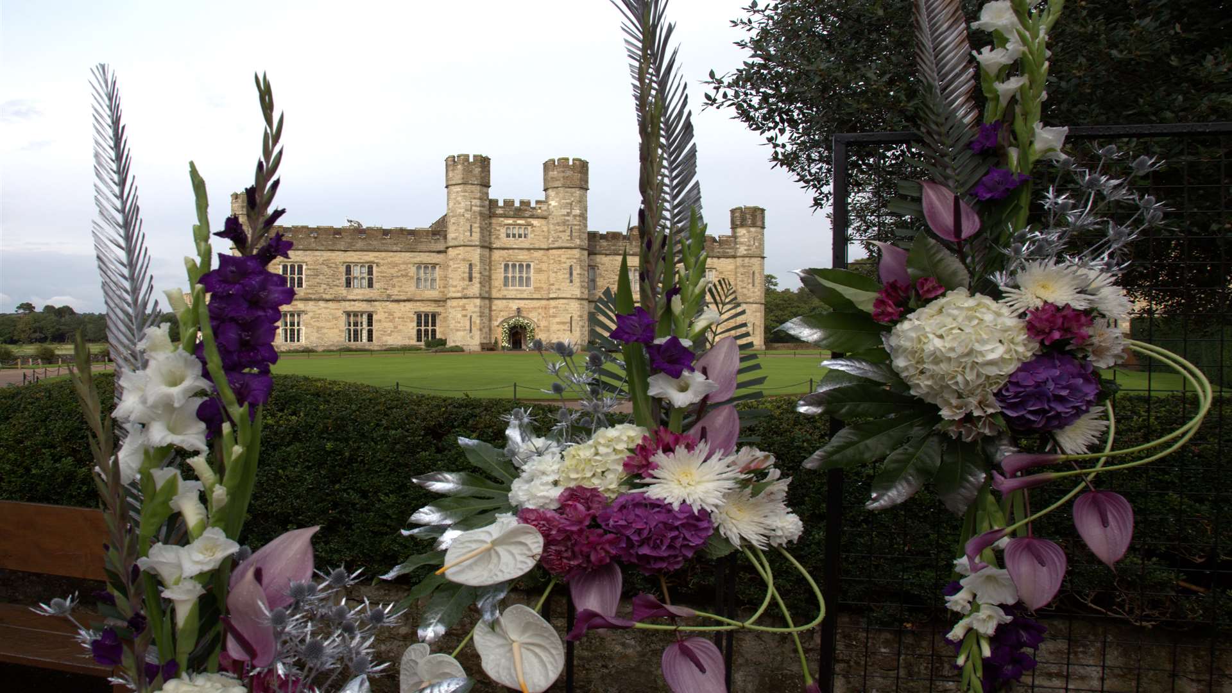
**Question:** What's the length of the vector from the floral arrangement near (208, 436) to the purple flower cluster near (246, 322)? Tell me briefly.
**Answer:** About 0.7 ft apart.

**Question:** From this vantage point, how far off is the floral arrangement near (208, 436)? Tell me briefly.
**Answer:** Close to 4.8 ft.

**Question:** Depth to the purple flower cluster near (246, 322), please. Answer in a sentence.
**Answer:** I'd say 4.8 ft.

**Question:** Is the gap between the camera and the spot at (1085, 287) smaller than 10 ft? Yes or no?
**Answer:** yes

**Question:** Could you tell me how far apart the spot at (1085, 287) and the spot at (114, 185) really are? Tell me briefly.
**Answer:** Approximately 5.8 ft.

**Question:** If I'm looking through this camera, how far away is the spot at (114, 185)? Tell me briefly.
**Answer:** Depth: 4.9 ft.

